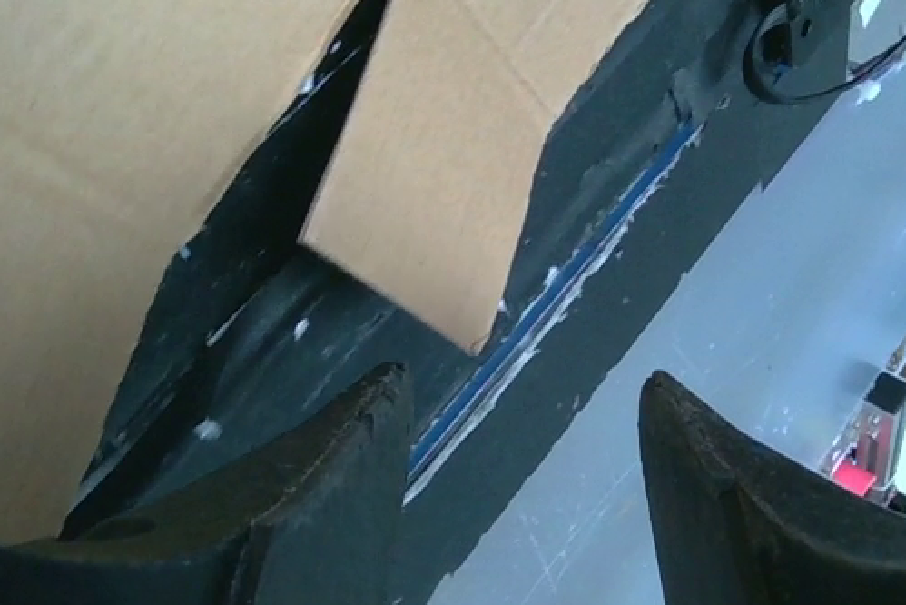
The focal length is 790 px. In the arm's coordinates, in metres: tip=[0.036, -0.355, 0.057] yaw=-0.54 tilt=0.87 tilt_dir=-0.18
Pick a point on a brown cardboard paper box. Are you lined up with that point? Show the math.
Brown cardboard paper box: at (53, 46)
Going straight down, the gripper lands at: (422, 323)
Gap right in the picture ≈ -0.047 m
Gap up in the picture ≈ 0.067 m
Picture right, in the arm's axes = (cos(yaw), sin(yaw)) = (cos(-0.54), sin(-0.54)) = (0.858, -0.514)
Picture up, in the arm's axes = (-sin(yaw), cos(yaw)) = (0.514, 0.858)
Move = gap right × picture right + gap up × picture up = -0.047 × (0.858, -0.514) + 0.067 × (0.514, 0.858) = (-0.006, 0.082) m
Goal = tip + move = (0.036, -0.355) + (-0.006, 0.082) = (0.030, -0.273) m
Length of the move = √((-0.006)² + 0.082²) = 0.082 m
Lined up (within 0.02 m)? 0.082 ≥ 0.02, so no
